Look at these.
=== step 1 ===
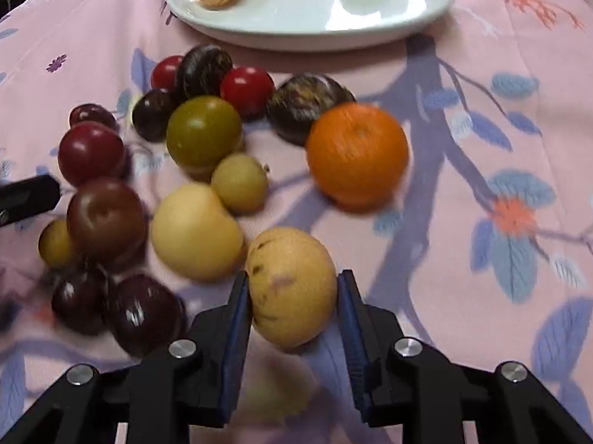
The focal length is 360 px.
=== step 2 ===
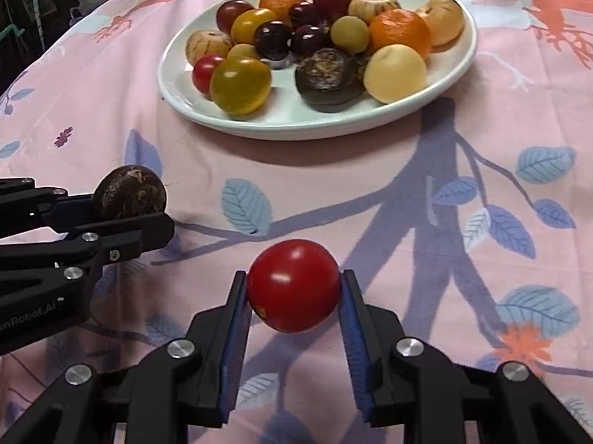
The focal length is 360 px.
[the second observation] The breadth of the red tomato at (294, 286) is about 3.0cm.
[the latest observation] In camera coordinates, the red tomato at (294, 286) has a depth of 10.3cm.
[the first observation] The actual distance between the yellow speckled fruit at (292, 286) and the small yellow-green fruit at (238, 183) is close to 6.5cm.
